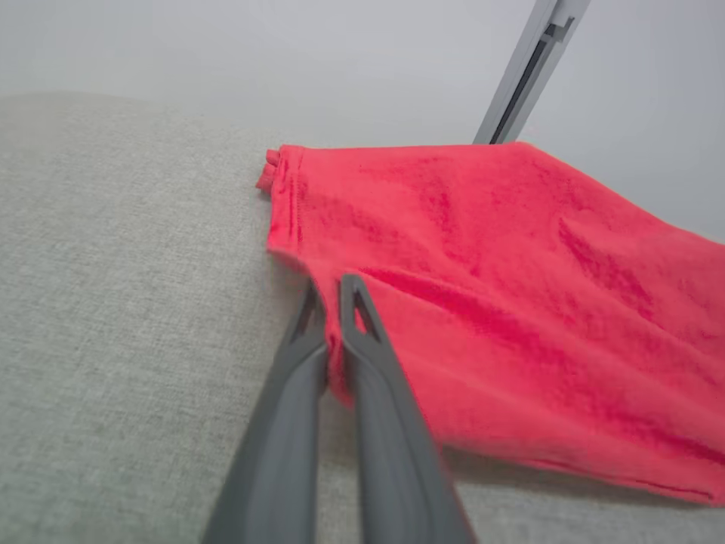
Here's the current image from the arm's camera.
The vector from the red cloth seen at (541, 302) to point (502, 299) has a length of 2.3 cm.
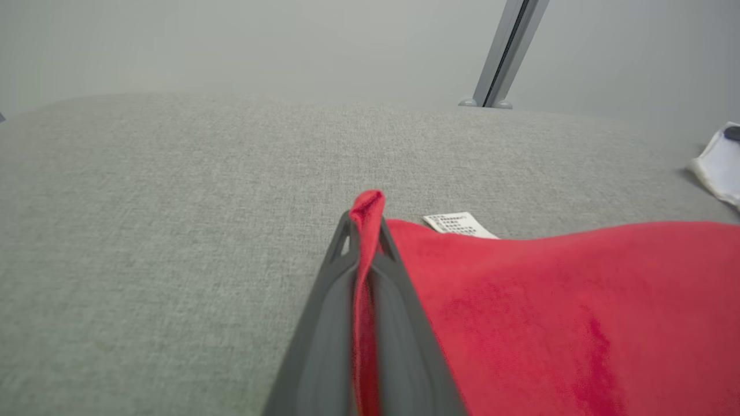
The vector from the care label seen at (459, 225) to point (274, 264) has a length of 9.5 cm.
